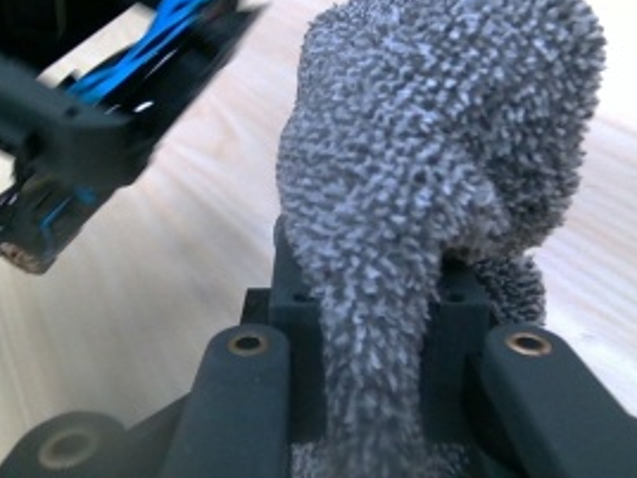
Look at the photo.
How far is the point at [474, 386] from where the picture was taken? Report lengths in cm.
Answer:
around 7.8 centimetres
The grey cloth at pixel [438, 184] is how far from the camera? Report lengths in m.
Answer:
around 0.078 metres
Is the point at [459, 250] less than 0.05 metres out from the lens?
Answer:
no
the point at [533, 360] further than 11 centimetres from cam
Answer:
no
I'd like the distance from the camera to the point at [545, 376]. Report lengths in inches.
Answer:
around 2.6 inches
